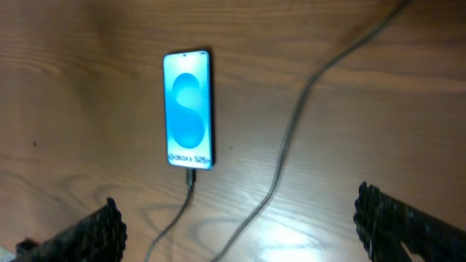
Relative to the gripper, how far over to the left or right is the phone seen at x=188, y=89? A rough figure will do.
=> Left by 59 mm
From the tips of the fingers, how far forward along the approach axis is the phone seen at x=188, y=89? A rough figure will do.
=> 238 mm
